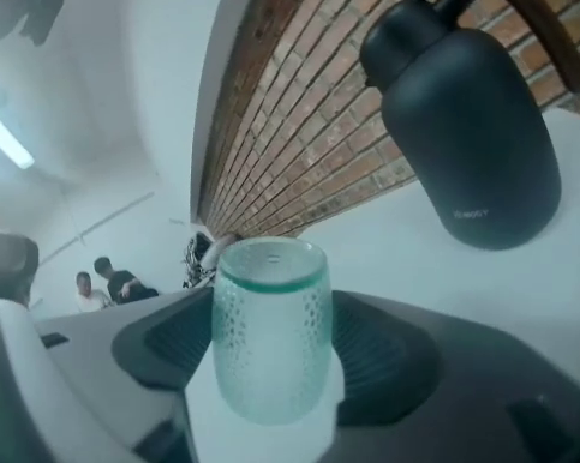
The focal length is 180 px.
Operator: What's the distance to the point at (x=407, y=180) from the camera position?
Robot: approximately 39 cm
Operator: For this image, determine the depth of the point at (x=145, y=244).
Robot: approximately 197 cm
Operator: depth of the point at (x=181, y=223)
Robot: approximately 224 cm
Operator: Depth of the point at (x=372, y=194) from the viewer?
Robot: approximately 48 cm
